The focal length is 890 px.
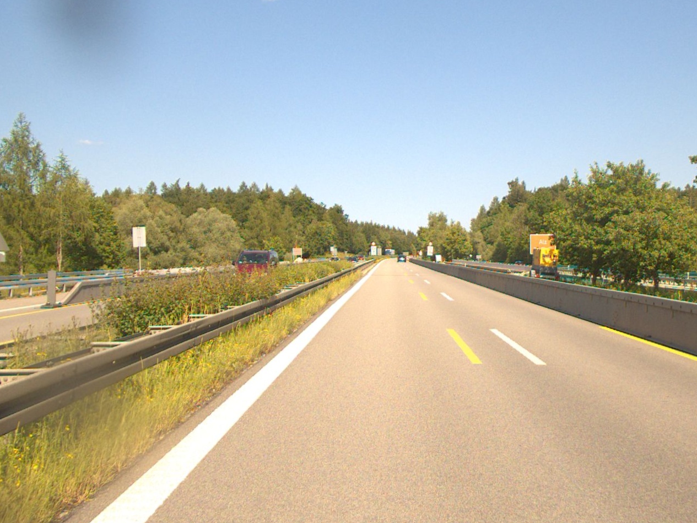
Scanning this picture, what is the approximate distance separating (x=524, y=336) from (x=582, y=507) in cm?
1147

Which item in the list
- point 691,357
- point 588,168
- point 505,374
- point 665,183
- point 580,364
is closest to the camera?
point 505,374

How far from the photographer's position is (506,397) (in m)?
9.60

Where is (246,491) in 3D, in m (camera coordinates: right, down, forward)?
(-0.66, 1.42, 5.87)

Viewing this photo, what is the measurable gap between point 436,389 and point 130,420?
4.03m

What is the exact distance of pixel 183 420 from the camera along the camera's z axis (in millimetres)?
8277

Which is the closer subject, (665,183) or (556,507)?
(556,507)

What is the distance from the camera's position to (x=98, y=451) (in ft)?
20.1

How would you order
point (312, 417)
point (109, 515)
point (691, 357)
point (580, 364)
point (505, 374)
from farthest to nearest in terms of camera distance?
point (691, 357)
point (580, 364)
point (505, 374)
point (312, 417)
point (109, 515)

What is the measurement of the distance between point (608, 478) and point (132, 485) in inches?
127

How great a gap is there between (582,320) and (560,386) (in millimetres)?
10527

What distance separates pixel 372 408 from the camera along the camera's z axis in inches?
352

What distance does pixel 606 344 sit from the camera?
15.2m

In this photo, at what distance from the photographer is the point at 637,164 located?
146ft

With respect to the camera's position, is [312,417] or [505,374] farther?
[505,374]

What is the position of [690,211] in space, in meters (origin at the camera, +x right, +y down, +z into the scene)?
(18.26, -2.53, 46.48)

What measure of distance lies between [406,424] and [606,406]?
226 cm

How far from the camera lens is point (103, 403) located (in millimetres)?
7522

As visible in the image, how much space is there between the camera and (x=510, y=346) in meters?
14.9

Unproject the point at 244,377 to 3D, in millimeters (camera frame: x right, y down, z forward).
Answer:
(-1277, 1366, 11152)

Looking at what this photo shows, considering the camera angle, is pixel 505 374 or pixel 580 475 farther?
pixel 505 374

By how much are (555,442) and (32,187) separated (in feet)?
184

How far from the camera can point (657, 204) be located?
42.7 meters
